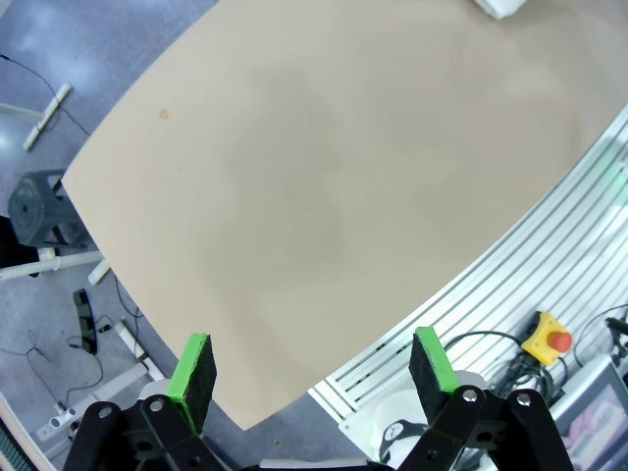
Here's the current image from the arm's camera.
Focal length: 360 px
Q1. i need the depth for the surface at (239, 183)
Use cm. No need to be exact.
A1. 52

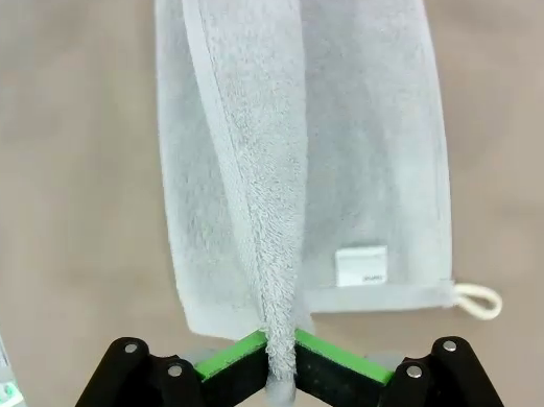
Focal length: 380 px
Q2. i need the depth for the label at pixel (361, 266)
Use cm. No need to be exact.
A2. 23

